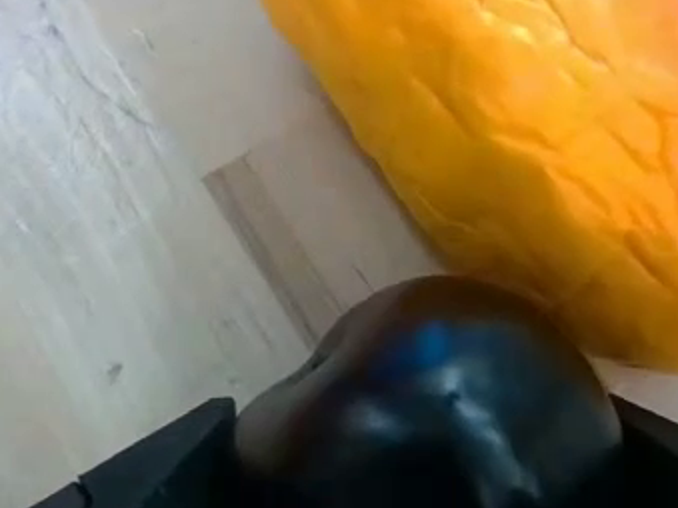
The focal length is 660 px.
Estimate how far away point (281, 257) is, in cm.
13.3
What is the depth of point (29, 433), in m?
0.12
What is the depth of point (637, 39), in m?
0.09
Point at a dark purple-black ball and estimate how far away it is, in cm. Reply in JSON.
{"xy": [427, 489], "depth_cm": 7.6}
